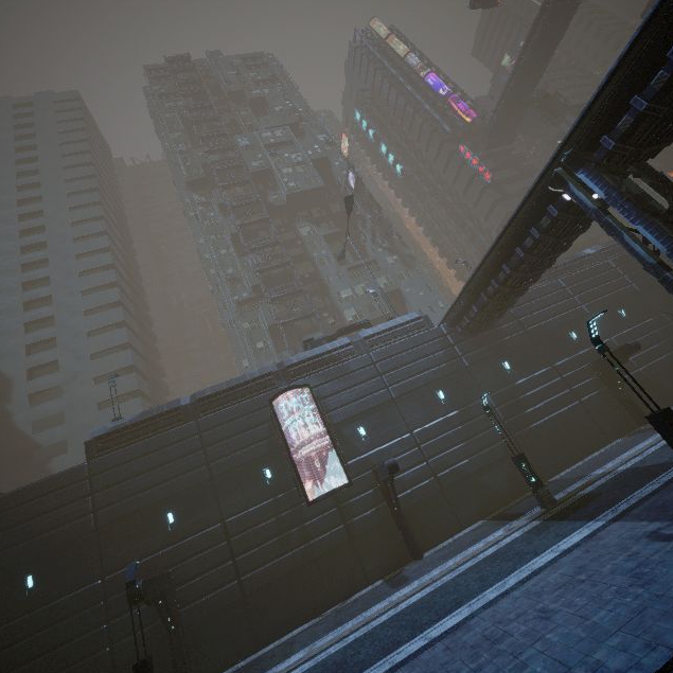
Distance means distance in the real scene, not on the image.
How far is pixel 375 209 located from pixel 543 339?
3375cm

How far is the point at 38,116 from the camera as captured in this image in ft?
181

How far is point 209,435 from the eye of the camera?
20348 millimetres

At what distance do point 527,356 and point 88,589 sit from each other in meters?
29.5

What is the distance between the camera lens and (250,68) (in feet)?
226

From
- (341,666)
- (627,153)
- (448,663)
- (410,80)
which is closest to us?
(448,663)

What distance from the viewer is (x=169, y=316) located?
251ft

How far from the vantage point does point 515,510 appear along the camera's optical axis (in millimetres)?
17904

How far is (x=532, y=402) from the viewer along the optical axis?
75.5 ft

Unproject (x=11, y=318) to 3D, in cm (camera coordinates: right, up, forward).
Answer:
(-3653, 202, 3817)

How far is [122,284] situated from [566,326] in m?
48.8

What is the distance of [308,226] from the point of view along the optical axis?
48.8m

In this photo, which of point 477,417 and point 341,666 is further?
point 477,417

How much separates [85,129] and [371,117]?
5087 cm

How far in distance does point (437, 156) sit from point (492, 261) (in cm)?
4898

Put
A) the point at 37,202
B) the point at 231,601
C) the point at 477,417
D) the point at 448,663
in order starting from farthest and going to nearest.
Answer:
the point at 37,202, the point at 477,417, the point at 231,601, the point at 448,663

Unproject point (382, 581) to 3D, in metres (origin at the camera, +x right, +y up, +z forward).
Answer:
(2.33, -12.49, 17.27)

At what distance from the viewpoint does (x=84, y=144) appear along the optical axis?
5291 cm

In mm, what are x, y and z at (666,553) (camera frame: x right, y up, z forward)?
(7808, -5146, 8008)

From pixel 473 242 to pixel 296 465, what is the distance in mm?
49279

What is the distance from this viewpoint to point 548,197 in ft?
49.5

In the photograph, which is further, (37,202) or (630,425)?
(37,202)

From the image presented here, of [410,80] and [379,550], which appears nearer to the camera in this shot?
[379,550]
